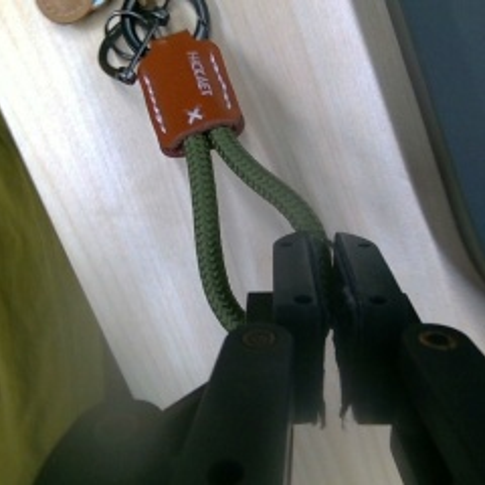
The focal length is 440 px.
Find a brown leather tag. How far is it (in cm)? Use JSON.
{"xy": [192, 104], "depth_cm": 12.8}
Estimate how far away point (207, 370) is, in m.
0.167
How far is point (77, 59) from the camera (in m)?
0.145
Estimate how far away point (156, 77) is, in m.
0.130
